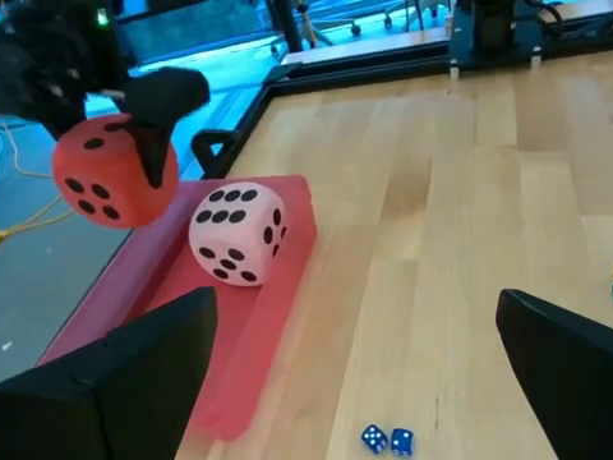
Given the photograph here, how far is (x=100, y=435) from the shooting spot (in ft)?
0.20

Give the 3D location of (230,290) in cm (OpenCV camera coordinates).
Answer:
(-7.1, 5.7, 39.0)

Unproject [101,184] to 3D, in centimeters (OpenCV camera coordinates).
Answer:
(-16.9, -3.8, 34.4)

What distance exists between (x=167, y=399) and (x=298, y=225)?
0.980ft

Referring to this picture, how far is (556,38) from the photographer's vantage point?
46.0cm

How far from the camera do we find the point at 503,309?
0.10 m

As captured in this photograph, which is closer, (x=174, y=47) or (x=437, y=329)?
(x=437, y=329)

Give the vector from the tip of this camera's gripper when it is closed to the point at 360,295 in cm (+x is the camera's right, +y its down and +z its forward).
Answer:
(3.3, 3.4, 23.2)

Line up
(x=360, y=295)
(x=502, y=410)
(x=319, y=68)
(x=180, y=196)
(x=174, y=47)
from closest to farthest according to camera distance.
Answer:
(x=502, y=410)
(x=360, y=295)
(x=180, y=196)
(x=319, y=68)
(x=174, y=47)

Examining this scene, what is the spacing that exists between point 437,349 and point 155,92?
0.28 metres

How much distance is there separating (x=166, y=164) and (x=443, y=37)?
42.9 cm

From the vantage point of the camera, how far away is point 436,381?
0.27 meters

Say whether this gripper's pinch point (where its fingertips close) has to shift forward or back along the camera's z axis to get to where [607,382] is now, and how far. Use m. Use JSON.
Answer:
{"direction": "back", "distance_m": 0.040}

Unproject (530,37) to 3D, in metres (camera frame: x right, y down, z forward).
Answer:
(0.263, -0.225, 0.476)

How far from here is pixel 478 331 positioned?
11.29 inches

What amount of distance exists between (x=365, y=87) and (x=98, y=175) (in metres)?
0.38

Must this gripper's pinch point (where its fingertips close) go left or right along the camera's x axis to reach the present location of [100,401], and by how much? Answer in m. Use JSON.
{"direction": "left", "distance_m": 0.043}

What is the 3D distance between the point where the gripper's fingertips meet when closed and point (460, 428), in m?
0.19

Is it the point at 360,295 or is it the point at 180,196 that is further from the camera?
the point at 180,196

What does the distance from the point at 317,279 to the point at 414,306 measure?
9.1 cm

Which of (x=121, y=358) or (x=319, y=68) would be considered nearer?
(x=121, y=358)

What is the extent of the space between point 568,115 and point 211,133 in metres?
0.42

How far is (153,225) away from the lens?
0.43 meters

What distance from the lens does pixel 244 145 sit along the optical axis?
573mm

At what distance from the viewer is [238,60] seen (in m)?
2.66

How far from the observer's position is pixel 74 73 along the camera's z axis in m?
0.30

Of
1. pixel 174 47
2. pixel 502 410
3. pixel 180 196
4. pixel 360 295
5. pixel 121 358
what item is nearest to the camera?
pixel 121 358
